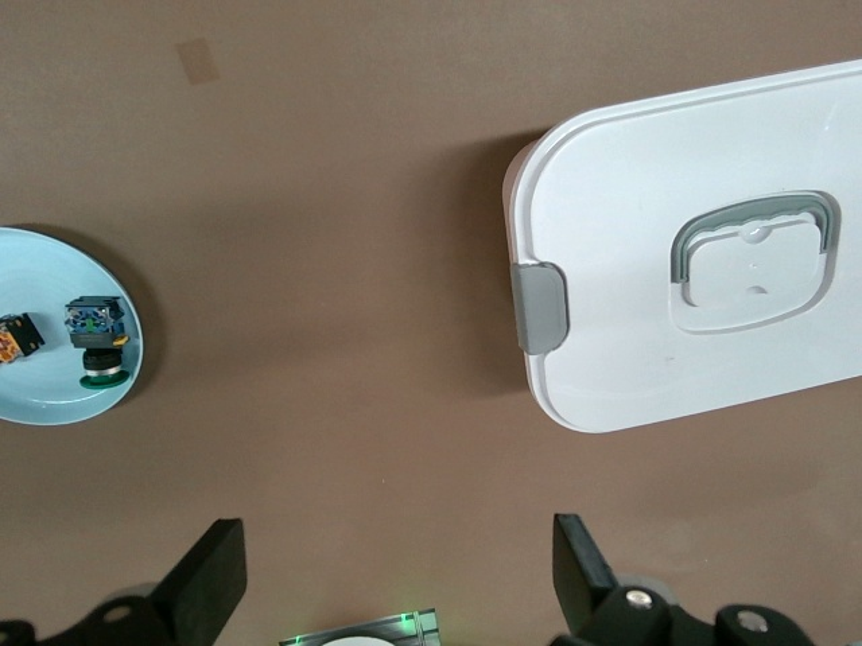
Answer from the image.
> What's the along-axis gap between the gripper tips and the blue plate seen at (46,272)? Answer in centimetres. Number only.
28.9
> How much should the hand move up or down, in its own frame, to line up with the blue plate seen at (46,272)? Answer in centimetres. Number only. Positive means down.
-8.6
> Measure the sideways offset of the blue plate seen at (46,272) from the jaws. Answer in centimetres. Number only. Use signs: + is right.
-32.5
